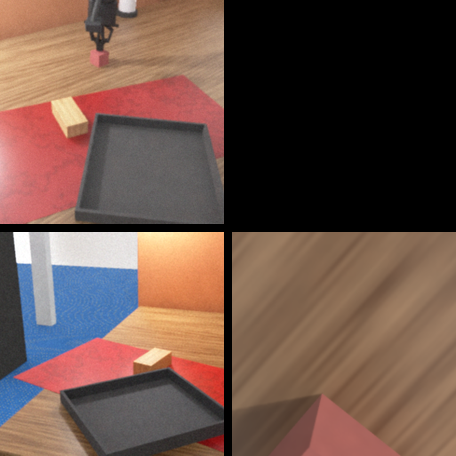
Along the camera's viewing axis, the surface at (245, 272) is 0.134 meters out.
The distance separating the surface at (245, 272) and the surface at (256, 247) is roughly 0.008 meters.
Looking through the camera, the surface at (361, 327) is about 0.136 meters away.
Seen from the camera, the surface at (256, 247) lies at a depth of 0.133 meters.
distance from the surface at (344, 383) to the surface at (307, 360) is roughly 0.013 meters
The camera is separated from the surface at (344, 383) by 0.140 meters.
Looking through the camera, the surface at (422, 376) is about 0.139 meters away.
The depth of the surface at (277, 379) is 0.140 meters.
